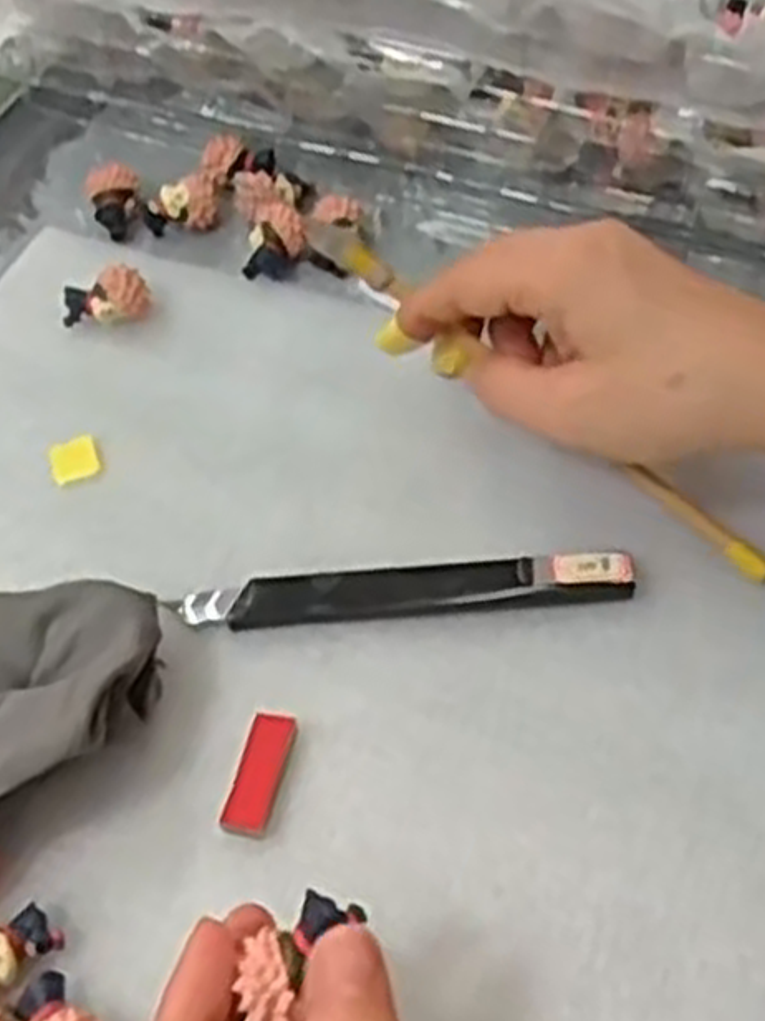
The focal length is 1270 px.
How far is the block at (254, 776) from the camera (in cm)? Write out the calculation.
Opposite edges: (277, 714), (239, 837)
Physical size ≈ 3.6 cm
Apparent size = √((277 − 239)² + (837 − 714)²) = 129 px
Distance from the camera = focal length × physical size / apparent size = 1270 × 3.6 / 129 = 35.4 cm
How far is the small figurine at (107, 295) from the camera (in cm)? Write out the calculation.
Opposite edges: (62, 295), (152, 295)
Physical size ≈ 3.3 cm
Apparent size = 152 − 62 = 90 px
Distance from the camera = focal length × physical size / apparent size = 1270 × 3.3 / 90 = 46.6 cm
